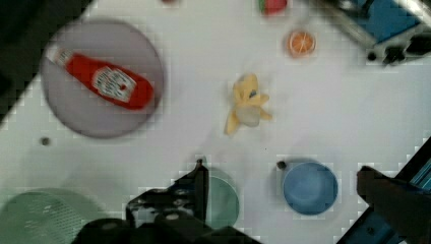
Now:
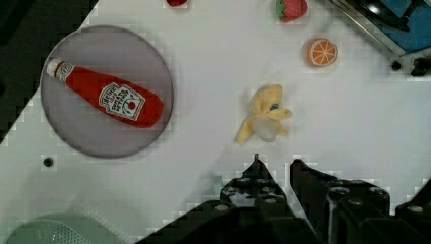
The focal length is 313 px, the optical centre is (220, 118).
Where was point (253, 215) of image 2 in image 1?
on the gripper
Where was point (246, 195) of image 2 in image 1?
on the gripper
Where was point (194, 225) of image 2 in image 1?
on the gripper
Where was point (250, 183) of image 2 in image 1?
on the gripper
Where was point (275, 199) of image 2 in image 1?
on the gripper
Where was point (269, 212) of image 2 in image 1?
on the gripper
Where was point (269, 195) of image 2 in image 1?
on the gripper
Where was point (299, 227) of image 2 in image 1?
on the gripper
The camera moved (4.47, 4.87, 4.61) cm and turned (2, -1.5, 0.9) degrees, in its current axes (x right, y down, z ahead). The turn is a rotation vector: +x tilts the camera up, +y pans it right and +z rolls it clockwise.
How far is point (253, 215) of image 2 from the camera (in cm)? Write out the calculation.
Same point in image 1: it moves with the camera, so can't triangulate
Estimated depth ≈ 10.3 cm
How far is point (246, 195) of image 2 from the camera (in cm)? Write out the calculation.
Same point in image 1: it moves with the camera, so can't triangulate
Estimated depth ≈ 12.2 cm
